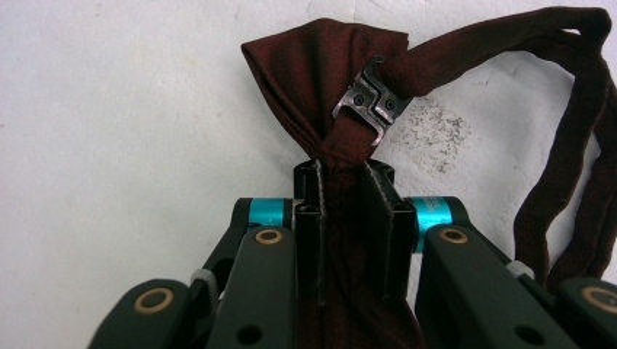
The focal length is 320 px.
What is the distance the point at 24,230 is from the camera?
0.131 meters

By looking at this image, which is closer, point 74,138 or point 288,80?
point 288,80

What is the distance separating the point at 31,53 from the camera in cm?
13.6

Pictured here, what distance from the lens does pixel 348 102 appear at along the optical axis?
0.301ft

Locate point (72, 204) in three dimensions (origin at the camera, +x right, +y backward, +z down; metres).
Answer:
(-0.098, -0.130, 0.013)

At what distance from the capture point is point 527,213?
0.101 m

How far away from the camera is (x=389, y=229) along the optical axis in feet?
0.251

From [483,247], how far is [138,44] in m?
0.144

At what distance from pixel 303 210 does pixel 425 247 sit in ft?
0.100

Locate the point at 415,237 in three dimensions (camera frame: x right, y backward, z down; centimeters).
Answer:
(2.7, -7.9, 1.6)

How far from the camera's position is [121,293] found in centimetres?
12.6

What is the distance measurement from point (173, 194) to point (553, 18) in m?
0.137

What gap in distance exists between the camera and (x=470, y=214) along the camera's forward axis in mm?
116

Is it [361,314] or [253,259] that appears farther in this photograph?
[361,314]

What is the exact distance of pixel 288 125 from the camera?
3.79 inches

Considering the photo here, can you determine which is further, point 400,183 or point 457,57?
point 400,183

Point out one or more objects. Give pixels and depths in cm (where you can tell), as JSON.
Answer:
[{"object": "thin neck strap", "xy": [568, 146], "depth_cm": 9.0}, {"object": "metal clasp", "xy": [370, 99], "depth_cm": 9.2}, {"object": "dark red bow tie", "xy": [320, 71]}]

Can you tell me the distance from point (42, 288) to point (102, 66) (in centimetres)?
9.5
